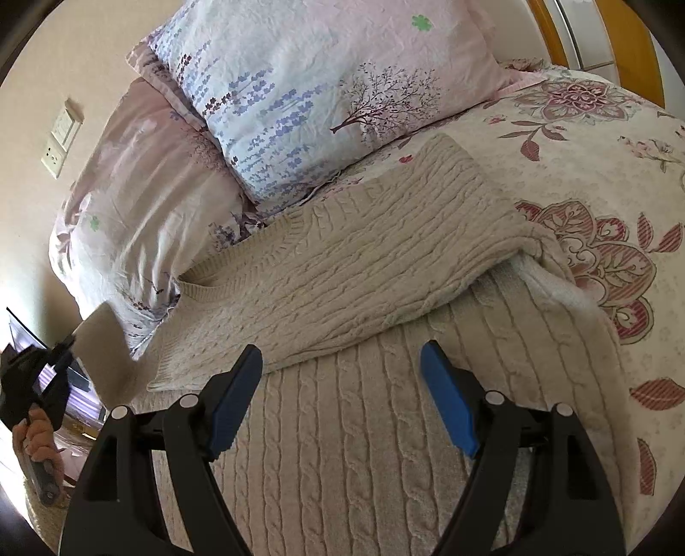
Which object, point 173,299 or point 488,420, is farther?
point 173,299

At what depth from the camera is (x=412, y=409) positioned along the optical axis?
10.7cm

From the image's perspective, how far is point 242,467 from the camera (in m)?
0.129

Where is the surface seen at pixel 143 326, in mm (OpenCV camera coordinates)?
(-356, 83, 369)

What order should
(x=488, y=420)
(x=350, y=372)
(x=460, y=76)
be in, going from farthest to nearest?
(x=460, y=76), (x=350, y=372), (x=488, y=420)

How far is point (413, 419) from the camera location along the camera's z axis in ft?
0.339

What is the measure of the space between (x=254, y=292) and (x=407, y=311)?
6.55 inches

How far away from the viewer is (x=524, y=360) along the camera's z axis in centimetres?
9.0

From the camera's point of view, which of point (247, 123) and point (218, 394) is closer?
point (218, 394)

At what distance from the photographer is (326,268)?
0.206 meters

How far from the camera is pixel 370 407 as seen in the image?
4.67 inches

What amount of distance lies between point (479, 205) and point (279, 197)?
250 millimetres

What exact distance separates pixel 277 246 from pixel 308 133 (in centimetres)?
13.4

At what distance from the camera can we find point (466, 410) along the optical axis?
6.7 cm

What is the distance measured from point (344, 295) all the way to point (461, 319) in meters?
0.079

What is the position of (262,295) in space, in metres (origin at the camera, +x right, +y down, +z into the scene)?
(-0.074, 0.015, 0.237)

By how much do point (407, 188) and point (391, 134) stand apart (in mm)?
132

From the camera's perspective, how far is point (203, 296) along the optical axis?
30.5 centimetres

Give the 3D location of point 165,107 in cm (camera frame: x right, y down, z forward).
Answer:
(-24.5, -23.7, 24.6)

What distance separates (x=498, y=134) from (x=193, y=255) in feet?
1.250

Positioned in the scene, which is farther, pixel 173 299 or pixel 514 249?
pixel 173 299

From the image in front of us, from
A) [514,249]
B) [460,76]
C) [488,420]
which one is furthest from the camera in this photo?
[460,76]

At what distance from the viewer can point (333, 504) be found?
0.092 meters
